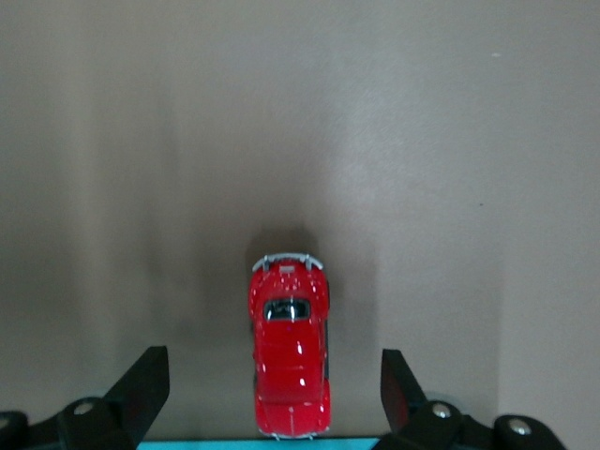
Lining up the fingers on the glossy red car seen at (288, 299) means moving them 0.004 metres to the right and 0.020 metres up.
